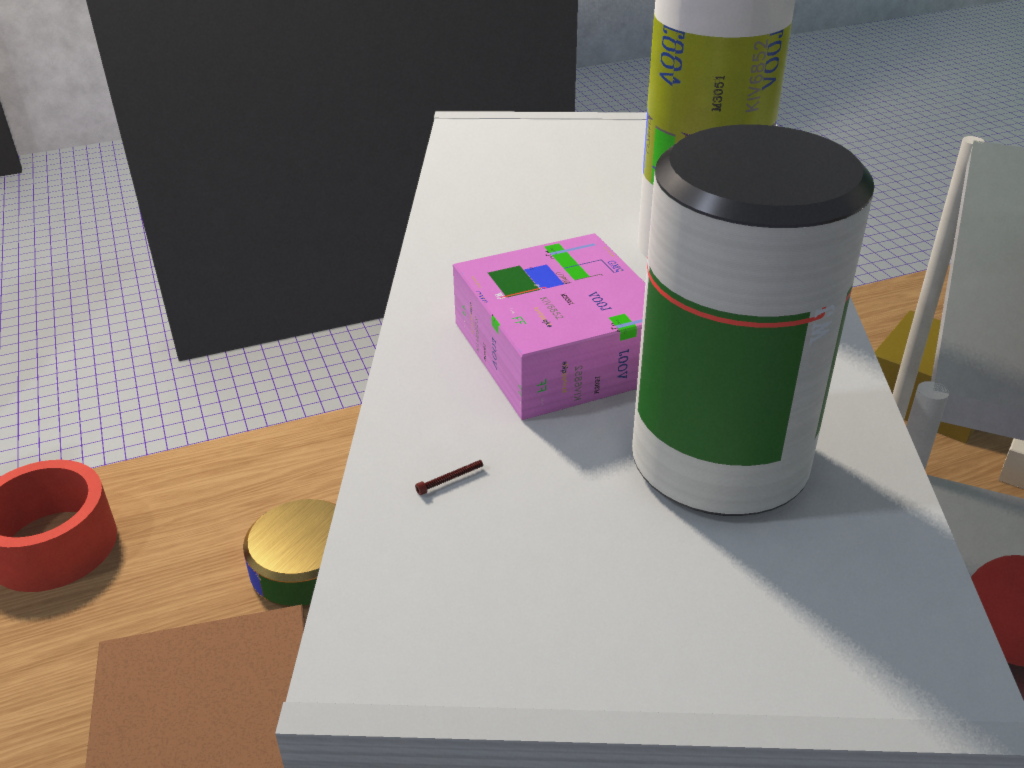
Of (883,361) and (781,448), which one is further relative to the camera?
(883,361)

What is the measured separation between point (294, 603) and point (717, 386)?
0.50 meters

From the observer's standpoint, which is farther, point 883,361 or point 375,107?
point 375,107

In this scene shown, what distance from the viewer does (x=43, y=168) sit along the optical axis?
9.339ft

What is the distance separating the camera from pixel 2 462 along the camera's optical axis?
184.5cm

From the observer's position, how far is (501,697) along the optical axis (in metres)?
0.30

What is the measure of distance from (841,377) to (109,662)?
0.48 meters

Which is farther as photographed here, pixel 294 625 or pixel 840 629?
pixel 294 625

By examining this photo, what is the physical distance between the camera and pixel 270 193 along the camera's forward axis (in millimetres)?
1954

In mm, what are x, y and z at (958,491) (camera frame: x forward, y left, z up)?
(811, -359, -86)

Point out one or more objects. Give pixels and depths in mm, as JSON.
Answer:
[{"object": "can", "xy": [744, 312], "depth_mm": 303}]

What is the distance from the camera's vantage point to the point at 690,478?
13.73 inches

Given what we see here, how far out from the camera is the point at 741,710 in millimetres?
295

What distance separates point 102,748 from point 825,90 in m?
3.17

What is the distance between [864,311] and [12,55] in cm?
257.6

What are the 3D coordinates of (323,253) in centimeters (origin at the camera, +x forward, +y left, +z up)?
(207.0, 38.7, 26.8)

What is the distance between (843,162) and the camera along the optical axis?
30.8cm

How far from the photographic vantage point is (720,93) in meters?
0.44
